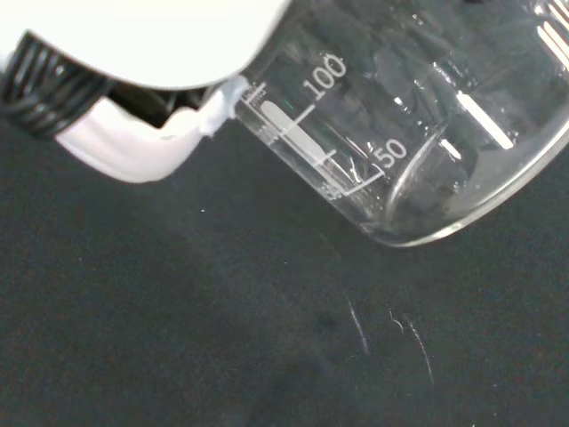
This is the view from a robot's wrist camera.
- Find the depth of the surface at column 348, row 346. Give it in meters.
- It's about 0.259 m away.
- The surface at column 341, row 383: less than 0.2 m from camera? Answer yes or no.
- no
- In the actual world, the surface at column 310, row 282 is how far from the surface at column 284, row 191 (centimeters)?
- Looks like 4.5 cm.
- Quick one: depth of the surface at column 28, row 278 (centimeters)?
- 21.0 cm.
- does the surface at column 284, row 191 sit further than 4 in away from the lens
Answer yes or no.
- yes
